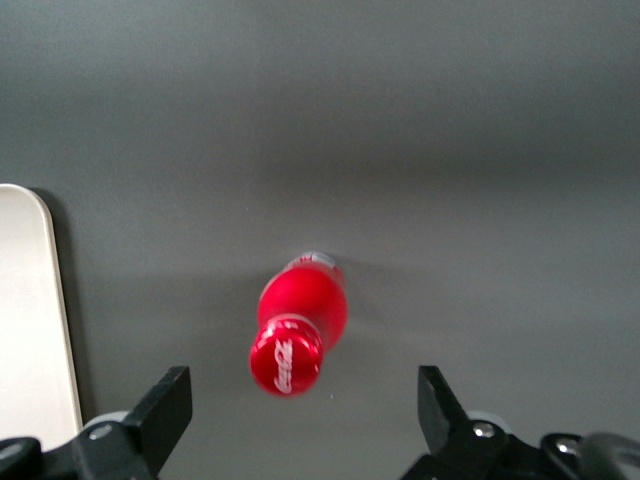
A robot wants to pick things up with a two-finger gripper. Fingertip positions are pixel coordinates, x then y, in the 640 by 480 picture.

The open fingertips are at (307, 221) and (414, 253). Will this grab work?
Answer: No

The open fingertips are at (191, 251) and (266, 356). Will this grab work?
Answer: No

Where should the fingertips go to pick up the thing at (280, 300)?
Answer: [[245, 304], [350, 339]]

